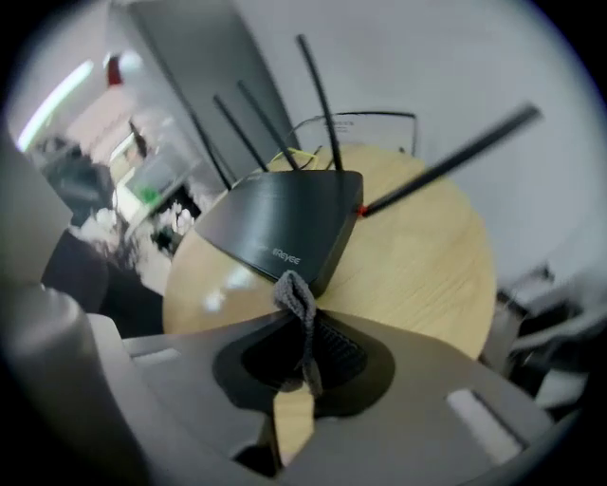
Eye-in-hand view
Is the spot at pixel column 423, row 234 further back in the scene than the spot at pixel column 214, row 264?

no

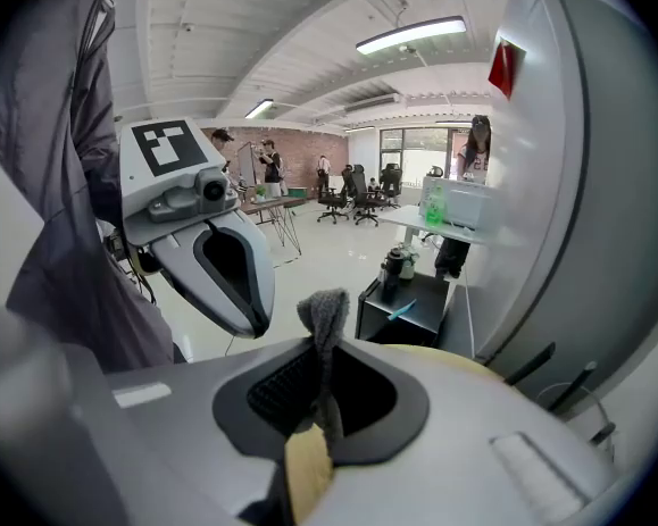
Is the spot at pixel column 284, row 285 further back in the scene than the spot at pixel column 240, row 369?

yes

